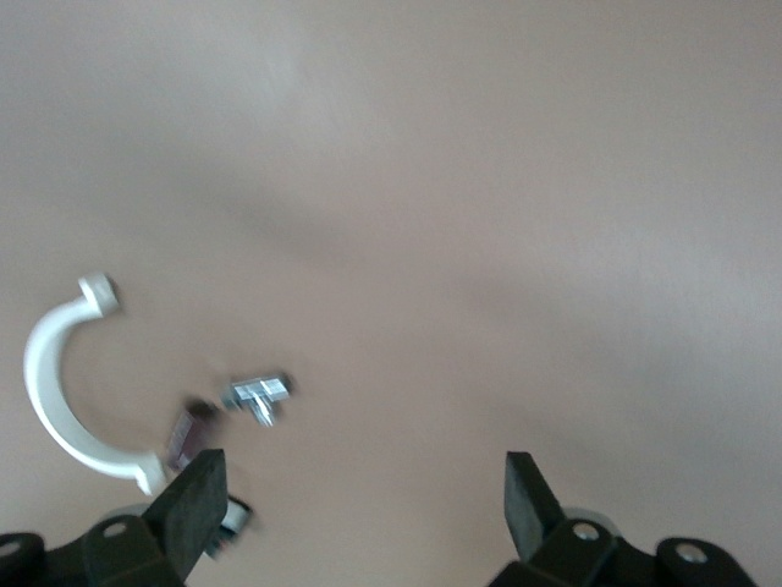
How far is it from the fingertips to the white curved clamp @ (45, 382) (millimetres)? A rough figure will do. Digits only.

404

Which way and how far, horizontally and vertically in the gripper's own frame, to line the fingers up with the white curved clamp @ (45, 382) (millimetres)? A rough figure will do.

307 left and 36 down

